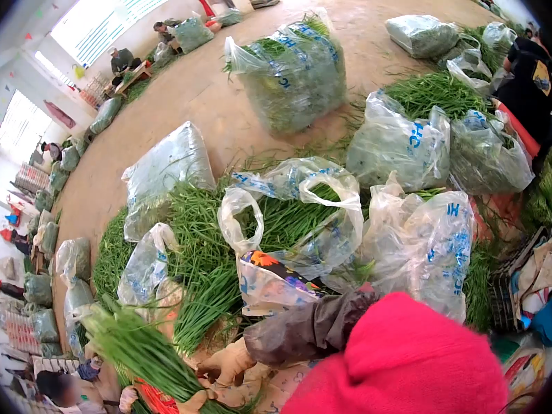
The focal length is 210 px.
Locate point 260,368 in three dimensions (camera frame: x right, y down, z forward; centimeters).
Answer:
(-3.9, 41.8, 43.1)

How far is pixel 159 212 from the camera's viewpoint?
101.6 cm

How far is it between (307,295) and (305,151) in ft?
2.923

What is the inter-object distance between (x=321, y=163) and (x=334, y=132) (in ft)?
1.304

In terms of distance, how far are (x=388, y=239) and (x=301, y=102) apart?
779 mm

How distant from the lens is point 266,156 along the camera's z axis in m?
1.215

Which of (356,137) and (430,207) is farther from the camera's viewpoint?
(356,137)

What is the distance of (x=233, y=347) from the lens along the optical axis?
1.086 feet

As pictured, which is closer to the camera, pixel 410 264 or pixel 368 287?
pixel 368 287

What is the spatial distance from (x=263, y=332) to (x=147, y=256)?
95.7cm

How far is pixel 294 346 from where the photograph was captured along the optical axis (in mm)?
301

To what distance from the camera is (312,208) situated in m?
0.847

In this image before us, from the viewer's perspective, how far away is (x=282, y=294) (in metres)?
0.463

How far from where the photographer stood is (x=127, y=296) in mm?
828

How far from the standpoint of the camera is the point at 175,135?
113.6 centimetres

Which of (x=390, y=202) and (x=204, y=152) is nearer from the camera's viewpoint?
(x=390, y=202)

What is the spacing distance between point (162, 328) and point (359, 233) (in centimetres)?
85.5

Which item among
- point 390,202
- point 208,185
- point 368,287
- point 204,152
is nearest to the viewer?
point 368,287

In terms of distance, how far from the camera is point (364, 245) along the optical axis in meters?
0.710

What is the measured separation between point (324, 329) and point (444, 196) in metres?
0.630

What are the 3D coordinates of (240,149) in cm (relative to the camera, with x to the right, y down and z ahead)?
(-22.7, -37.2, 131.7)

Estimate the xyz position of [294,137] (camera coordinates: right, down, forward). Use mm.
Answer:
(109, -418, 1220)

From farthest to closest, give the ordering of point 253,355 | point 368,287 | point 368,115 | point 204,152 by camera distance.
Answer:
point 204,152 > point 368,115 > point 368,287 > point 253,355
